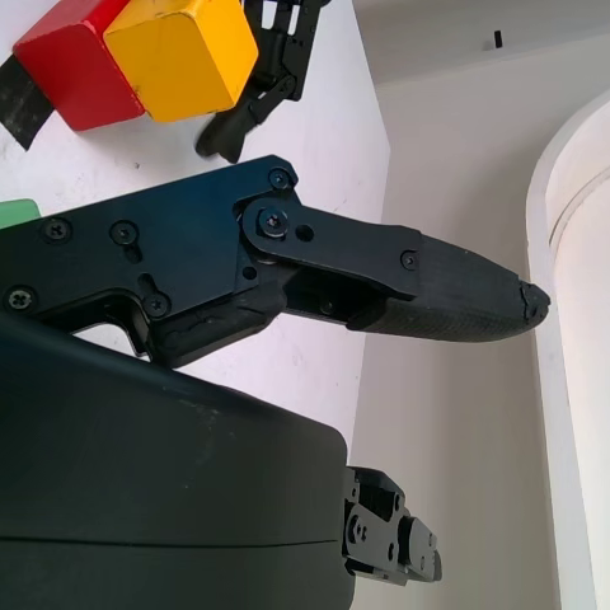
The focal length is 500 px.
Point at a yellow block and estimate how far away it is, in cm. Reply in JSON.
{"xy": [186, 54], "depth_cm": 21.7}
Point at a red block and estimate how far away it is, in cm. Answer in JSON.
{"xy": [64, 54], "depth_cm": 22.6}
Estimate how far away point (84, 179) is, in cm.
27.0
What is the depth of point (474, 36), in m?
1.133
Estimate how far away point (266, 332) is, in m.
0.461
